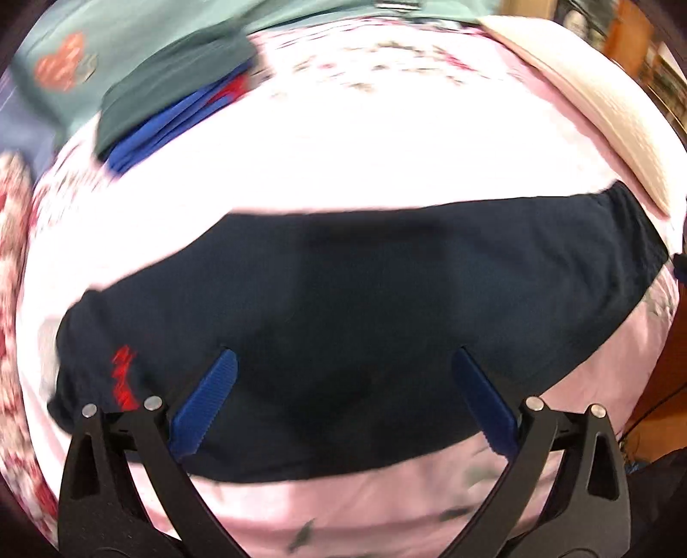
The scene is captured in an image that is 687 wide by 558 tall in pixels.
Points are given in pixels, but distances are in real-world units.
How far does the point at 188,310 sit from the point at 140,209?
16.0cm

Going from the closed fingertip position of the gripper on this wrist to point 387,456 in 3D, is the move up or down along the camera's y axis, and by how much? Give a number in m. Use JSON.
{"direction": "down", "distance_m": 0.073}

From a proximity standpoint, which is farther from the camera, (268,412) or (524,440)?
(268,412)

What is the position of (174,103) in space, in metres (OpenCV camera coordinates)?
(-0.201, -0.204, 0.216)

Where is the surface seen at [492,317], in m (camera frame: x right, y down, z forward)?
(0.101, 0.029, 0.158)

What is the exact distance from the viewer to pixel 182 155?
0.25 meters

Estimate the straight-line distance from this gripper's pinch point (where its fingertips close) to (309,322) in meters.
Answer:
0.04

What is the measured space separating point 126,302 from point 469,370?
0.24m

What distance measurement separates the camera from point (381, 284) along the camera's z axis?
0.549 ft

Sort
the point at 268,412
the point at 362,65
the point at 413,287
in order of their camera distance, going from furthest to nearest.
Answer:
the point at 362,65
the point at 413,287
the point at 268,412

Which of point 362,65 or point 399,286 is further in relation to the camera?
point 362,65

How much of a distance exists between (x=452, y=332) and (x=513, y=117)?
33.9 centimetres

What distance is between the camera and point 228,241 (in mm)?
165

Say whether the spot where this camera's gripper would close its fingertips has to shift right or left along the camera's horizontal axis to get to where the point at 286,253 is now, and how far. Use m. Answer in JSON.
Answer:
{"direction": "left", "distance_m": 0.036}

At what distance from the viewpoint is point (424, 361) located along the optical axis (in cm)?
15.1

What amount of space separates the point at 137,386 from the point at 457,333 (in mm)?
235

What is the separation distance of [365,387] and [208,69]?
36.2cm

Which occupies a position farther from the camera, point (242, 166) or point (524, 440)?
point (242, 166)

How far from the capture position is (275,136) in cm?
24.6

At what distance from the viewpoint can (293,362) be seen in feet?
0.51

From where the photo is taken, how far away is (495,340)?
15.2 centimetres

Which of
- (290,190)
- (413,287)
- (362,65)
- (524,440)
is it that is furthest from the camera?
(362,65)

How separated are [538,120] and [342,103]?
0.32m

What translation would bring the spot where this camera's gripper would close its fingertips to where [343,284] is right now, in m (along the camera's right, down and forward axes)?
(0.000, -0.029, 0.038)

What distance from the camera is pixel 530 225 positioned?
0.577 ft

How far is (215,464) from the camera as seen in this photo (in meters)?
0.12

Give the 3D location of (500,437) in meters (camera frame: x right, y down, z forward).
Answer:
(0.049, 0.051, 0.060)
